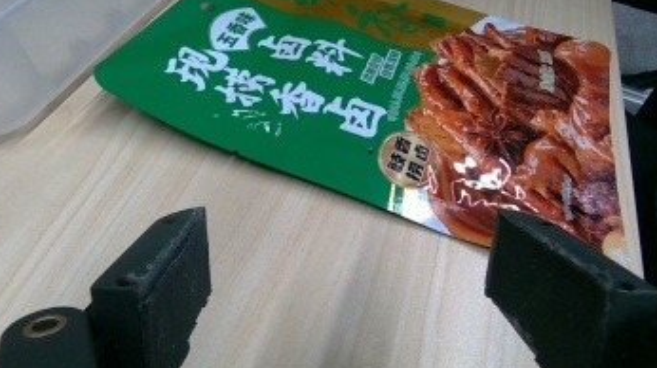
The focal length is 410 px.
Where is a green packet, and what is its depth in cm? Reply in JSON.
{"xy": [420, 103], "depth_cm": 19.0}
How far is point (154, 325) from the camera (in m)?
0.07
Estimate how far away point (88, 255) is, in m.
0.15
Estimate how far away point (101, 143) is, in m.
0.18
